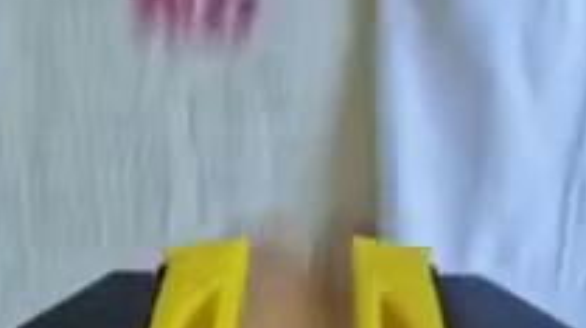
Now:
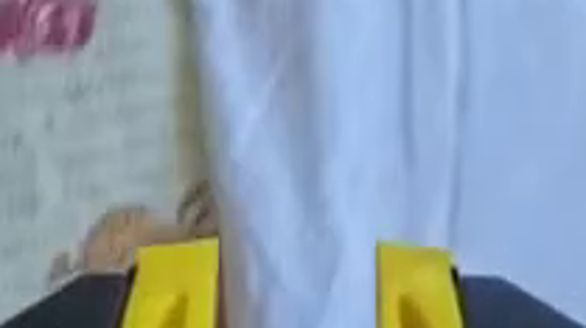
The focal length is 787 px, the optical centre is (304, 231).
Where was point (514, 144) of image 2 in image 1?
out of view
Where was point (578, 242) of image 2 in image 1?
out of view
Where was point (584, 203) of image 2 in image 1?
out of view
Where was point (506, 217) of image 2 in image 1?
out of view
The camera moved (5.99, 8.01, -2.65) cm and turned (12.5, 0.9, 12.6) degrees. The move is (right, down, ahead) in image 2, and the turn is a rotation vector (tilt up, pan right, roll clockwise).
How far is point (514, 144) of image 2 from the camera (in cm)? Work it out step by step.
Match in image 1: out of view, so can't triangulate
Depth by eye ≈ 35.9 cm
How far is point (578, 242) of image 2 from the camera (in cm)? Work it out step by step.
Match in image 1: out of view, so can't triangulate
Depth by eye ≈ 35.5 cm
